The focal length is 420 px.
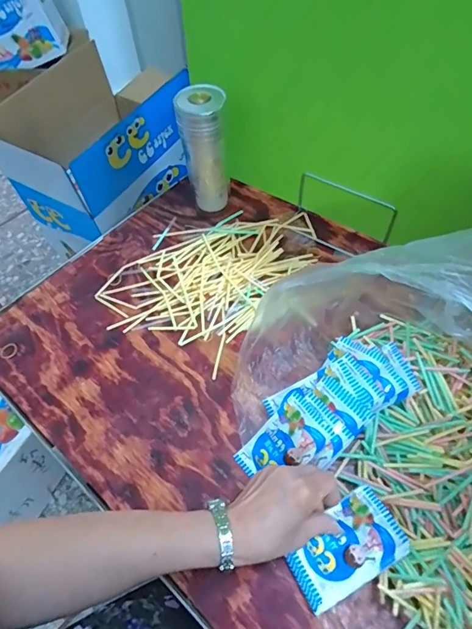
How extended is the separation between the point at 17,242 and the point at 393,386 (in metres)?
1.529

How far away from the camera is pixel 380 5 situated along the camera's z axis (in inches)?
29.02

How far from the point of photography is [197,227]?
0.683m

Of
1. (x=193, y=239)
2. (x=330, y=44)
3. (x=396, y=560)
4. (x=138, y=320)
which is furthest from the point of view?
(x=330, y=44)

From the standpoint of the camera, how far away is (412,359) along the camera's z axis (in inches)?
19.06

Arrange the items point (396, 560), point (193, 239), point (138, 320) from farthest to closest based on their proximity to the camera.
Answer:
point (193, 239)
point (138, 320)
point (396, 560)

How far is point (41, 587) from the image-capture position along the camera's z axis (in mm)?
328

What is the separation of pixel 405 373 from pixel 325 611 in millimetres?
251

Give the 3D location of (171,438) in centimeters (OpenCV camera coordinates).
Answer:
(-7.6, 14.7, 50.4)

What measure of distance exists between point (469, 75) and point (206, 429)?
2.904 feet

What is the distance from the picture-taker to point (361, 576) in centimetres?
40.2

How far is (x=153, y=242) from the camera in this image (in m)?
0.672

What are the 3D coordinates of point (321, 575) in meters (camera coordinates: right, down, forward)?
(0.082, 0.252, 0.410)

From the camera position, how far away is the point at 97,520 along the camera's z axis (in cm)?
36.6

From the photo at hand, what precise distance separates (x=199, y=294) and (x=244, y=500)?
0.297 metres

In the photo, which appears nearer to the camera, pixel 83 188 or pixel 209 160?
pixel 209 160

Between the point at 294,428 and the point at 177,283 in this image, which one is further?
the point at 177,283

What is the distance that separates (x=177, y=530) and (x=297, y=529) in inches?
4.22

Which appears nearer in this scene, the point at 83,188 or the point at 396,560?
the point at 396,560

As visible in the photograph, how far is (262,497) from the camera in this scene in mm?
384

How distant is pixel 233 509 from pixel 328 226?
0.463 m

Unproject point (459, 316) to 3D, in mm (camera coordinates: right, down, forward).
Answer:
(232, 2, 440)

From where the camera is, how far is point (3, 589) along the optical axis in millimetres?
313
